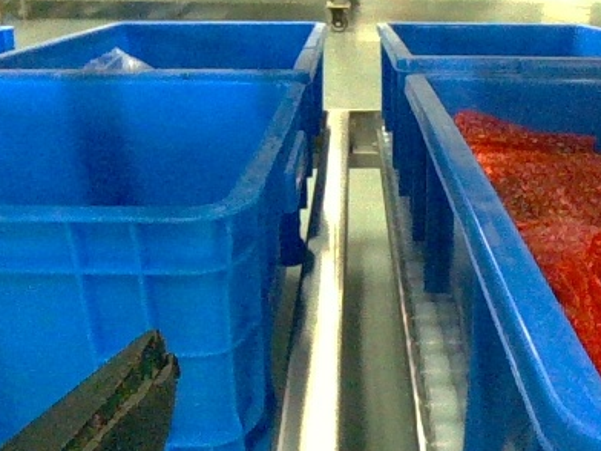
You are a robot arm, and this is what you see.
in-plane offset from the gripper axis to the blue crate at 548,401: 4.0 cm right / 6.1 cm down
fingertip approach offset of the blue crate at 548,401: 4.3 cm
